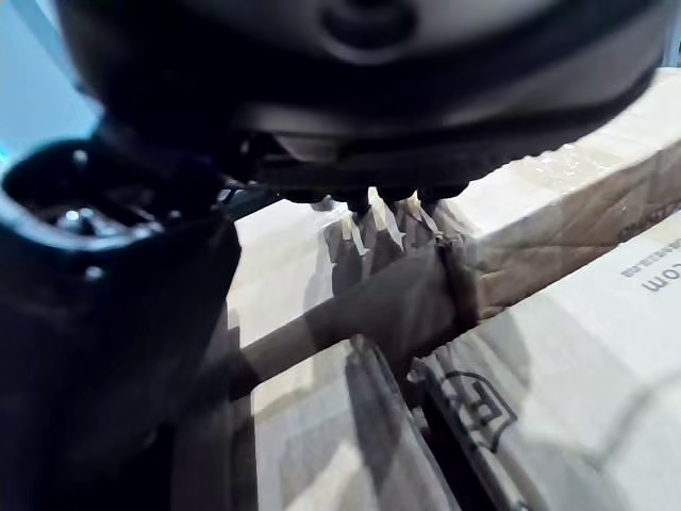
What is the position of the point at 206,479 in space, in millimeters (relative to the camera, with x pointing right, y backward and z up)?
(-51, -117, -78)

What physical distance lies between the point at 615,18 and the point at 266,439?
0.171m

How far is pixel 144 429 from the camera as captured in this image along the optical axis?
2.67 inches

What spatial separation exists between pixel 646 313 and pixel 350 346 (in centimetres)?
13.6

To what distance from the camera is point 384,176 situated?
6.7 cm

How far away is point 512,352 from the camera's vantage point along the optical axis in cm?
15.1

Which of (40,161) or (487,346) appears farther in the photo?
(487,346)

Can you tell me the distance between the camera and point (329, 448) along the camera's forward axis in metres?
0.137

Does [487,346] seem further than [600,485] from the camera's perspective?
Yes

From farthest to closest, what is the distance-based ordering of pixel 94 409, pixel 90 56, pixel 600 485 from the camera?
1. pixel 600 485
2. pixel 94 409
3. pixel 90 56

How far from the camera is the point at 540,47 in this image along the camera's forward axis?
44 millimetres

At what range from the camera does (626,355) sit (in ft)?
0.442

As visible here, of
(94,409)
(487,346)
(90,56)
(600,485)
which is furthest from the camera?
(487,346)

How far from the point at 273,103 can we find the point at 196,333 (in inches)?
1.82

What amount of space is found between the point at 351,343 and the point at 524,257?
10.8cm

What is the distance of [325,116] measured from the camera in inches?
2.03

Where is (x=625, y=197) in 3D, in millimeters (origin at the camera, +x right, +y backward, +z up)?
(161, -187, 38)

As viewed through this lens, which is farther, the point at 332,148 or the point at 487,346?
the point at 487,346

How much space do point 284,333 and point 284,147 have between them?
144 mm

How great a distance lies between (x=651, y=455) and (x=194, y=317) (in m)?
0.152

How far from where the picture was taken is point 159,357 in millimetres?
62

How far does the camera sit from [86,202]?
1.76 inches

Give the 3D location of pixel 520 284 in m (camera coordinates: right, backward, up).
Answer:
(0.100, -0.186, -0.013)
